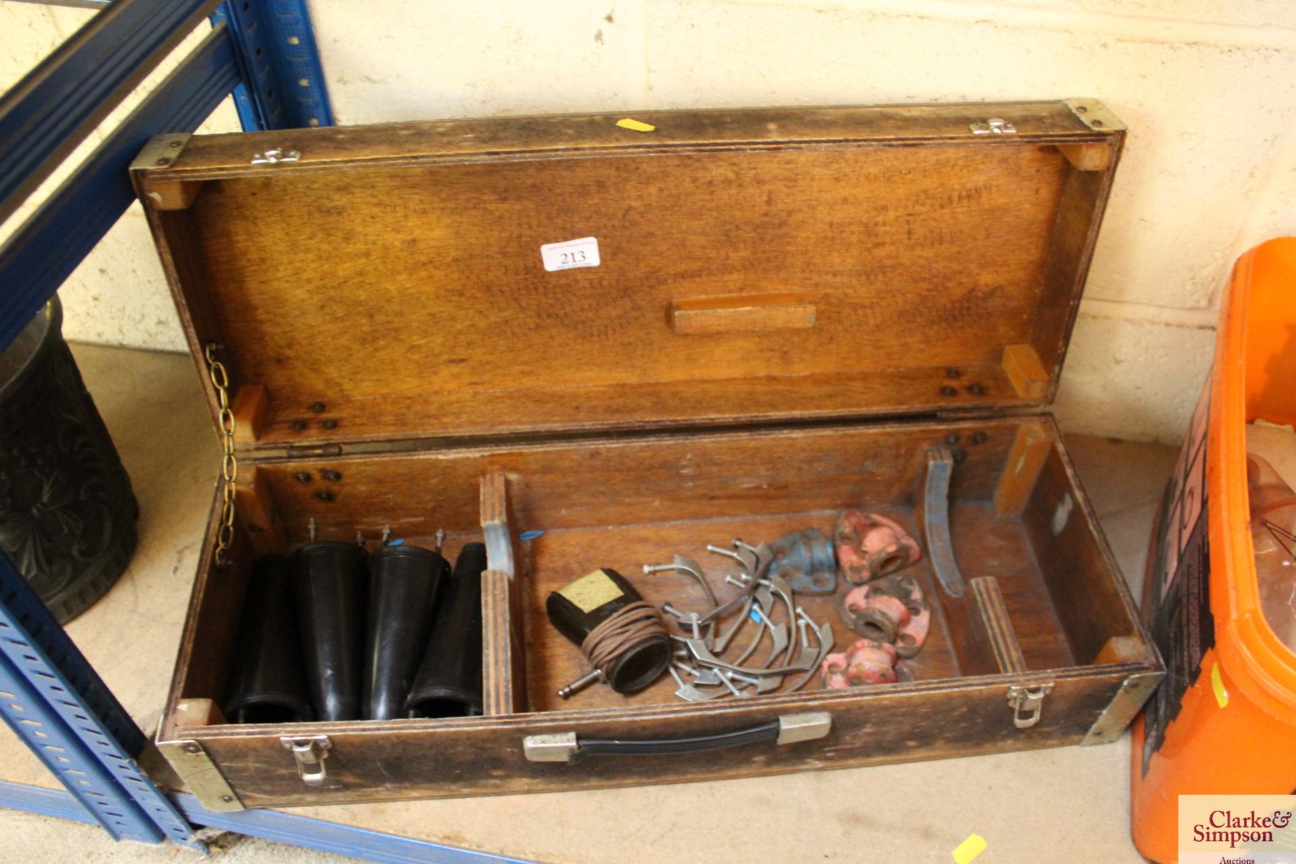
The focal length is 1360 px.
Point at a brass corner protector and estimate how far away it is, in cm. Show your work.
Pixel: (201, 776)
Endpoints: (167, 741), (235, 811)
Size in pixels = sqrt((235 - 167)^2 + (811 - 741)^2) = 98 px
Actual size: about 6.7 cm
Distance from the camera = focal length * actual size / size in pixels = 1360 * 6.7 / 98 = 93.0 cm
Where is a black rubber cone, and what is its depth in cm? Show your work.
Pixel: (332, 624)
Endpoints: (328, 542), (337, 719)
Size in pixels = sqrt((337 - 328)^2 + (719 - 542)^2) = 177 px
Actual size: about 13.6 cm
Distance from the camera = focal length * actual size / size in pixels = 1360 * 13.6 / 177 = 104.5 cm
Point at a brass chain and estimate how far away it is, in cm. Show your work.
Pixel: (228, 453)
Endpoints: (212, 342), (228, 562)
Size in pixels = sqrt((228 - 212)^2 + (562 - 342)^2) = 221 px
Actual size: about 17.0 cm
Distance from the camera = focal length * actual size / size in pixels = 1360 * 17.0 / 221 = 104.6 cm
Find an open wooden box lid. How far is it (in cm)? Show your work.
Pixel: (670, 279)
Endpoints: (173, 287), (1090, 248)
Size in pixels = sqrt((1090 - 173)^2 + (287 - 248)^2) = 918 px
Actual size: about 71.4 cm
Distance from the camera = focal length * actual size / size in pixels = 1360 * 71.4 / 918 = 105.8 cm
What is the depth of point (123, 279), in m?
1.298
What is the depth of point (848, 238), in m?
1.064
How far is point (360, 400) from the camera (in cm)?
112.4
